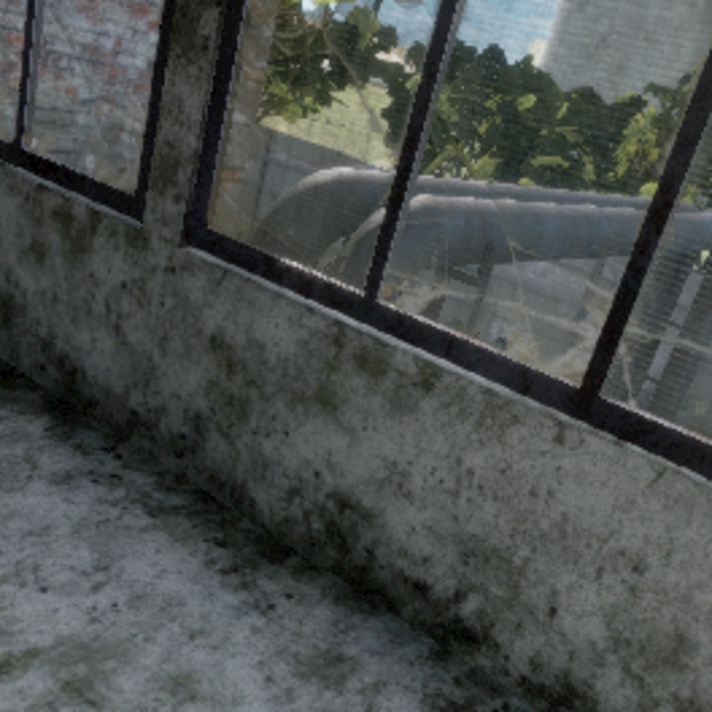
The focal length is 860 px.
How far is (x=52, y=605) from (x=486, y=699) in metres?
1.23

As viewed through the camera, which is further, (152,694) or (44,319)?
(44,319)

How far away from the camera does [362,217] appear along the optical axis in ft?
24.8

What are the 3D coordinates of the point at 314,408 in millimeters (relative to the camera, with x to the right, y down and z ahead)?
(-141, 179, 2743)

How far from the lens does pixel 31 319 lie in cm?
356

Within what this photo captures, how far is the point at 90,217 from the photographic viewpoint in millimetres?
3265

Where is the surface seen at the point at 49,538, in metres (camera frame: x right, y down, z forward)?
(-0.94, 0.56, 2.55)

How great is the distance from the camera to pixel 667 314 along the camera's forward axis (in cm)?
1709

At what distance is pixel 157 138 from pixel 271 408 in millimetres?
1009

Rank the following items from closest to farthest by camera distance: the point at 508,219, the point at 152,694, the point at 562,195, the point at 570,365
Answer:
the point at 152,694 → the point at 508,219 → the point at 562,195 → the point at 570,365

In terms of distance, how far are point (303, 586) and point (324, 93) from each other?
29742mm

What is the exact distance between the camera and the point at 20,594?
2.26 meters

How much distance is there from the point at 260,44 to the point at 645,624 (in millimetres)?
6669

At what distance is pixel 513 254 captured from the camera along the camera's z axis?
829 centimetres

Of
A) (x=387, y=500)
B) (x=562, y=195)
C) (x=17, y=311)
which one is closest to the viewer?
(x=387, y=500)

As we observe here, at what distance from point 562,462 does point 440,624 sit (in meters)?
0.66

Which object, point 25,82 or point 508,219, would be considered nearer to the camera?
point 25,82

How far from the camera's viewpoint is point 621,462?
2.19 meters

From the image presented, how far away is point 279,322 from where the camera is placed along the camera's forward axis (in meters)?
2.79

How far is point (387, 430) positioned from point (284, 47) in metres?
29.4

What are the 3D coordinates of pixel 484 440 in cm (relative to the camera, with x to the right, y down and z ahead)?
(35, 25, 241)

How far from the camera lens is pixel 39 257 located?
3.48 meters

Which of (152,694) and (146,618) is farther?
(146,618)
